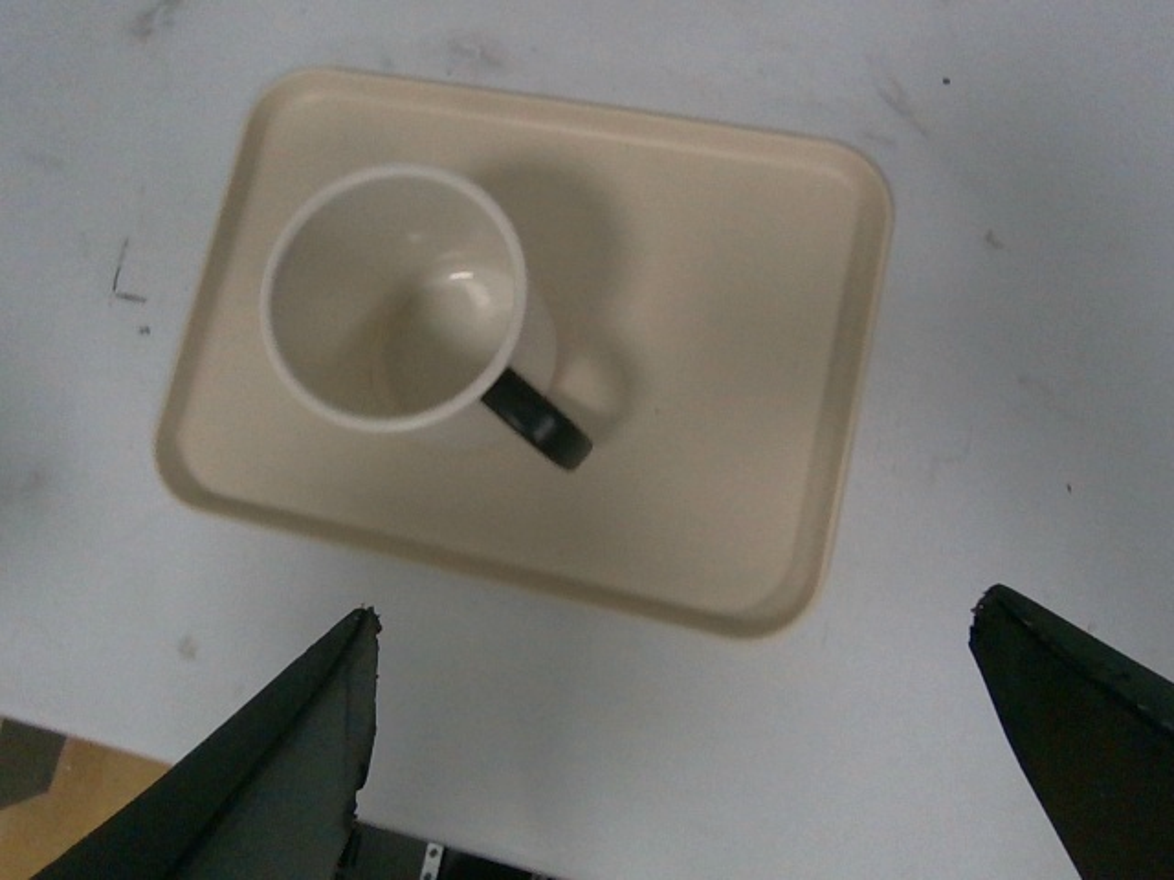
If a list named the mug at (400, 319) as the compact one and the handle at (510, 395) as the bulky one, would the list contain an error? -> yes
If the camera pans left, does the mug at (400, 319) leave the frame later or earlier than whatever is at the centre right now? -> later
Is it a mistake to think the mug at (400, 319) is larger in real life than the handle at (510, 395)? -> no
